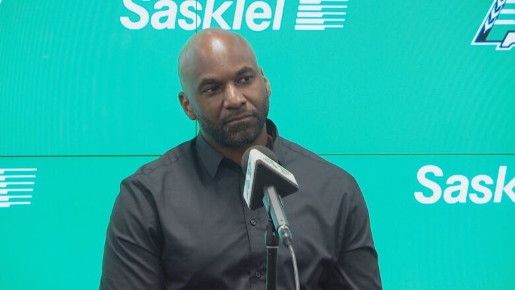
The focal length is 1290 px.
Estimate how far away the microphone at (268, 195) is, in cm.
198.0
